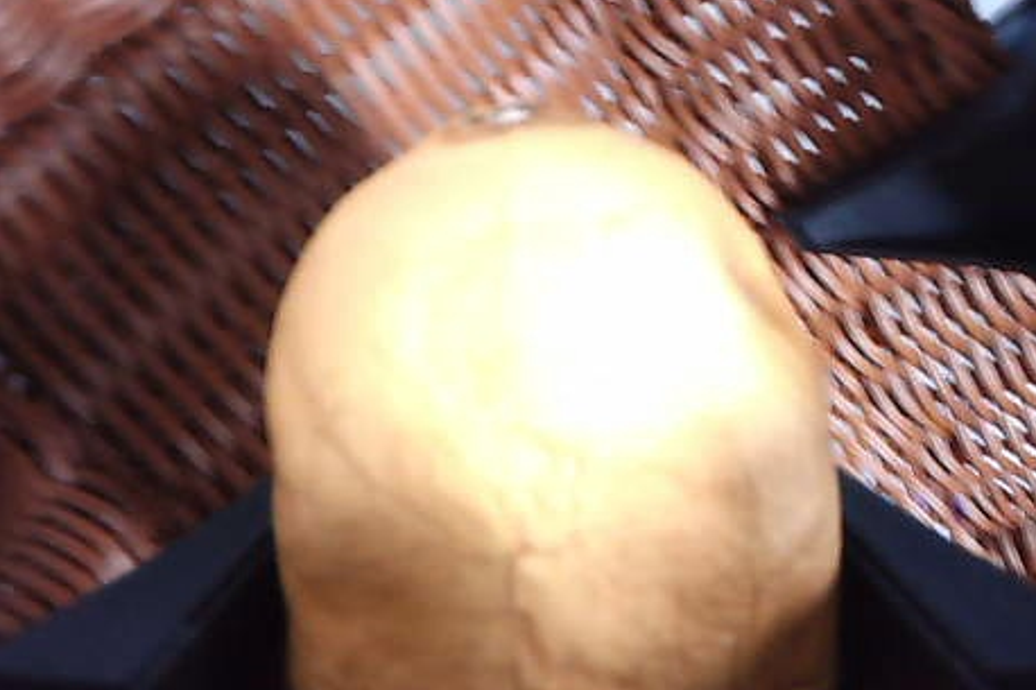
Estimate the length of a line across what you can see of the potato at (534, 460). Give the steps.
Real span ~ 5.4 cm
Edge pixels: (274, 460), (833, 460)
Apparent span = 833 - 274 = 559 px
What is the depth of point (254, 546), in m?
0.112
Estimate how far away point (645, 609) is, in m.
0.090
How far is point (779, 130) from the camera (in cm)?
26.0
